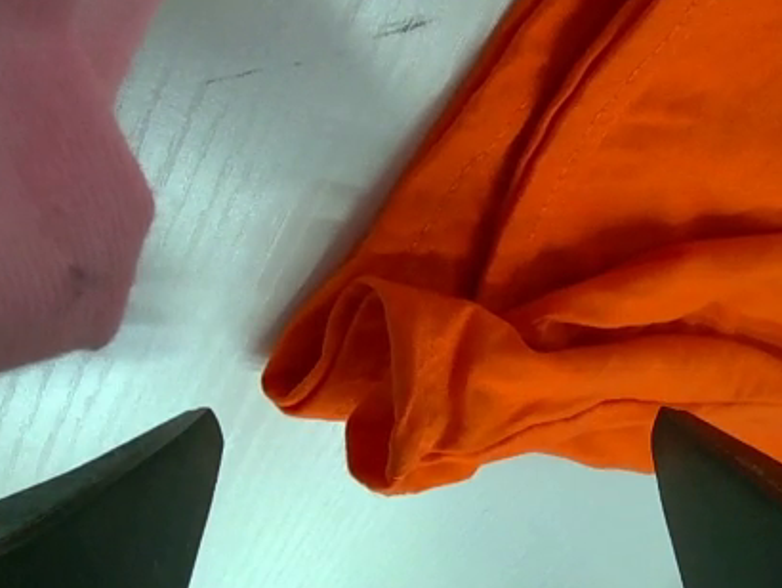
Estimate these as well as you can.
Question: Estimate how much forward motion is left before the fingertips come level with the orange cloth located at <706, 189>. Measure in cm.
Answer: 6.3 centimeters.

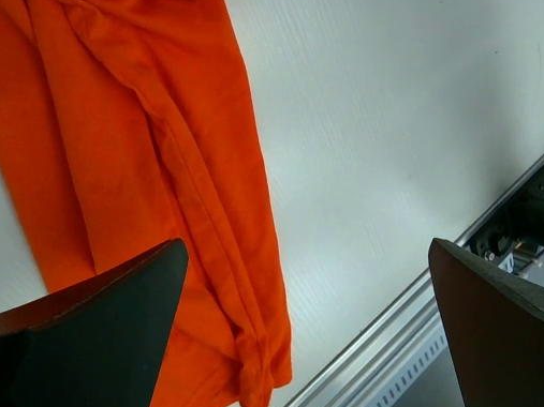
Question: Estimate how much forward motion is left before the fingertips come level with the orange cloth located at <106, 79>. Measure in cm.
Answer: 14.4 centimeters.

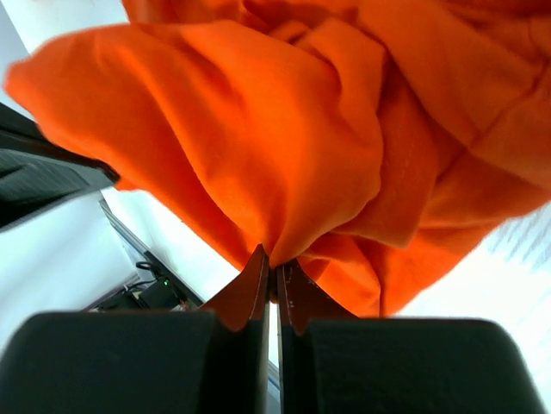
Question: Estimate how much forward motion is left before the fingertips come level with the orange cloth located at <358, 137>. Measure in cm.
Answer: 0.5 centimeters.

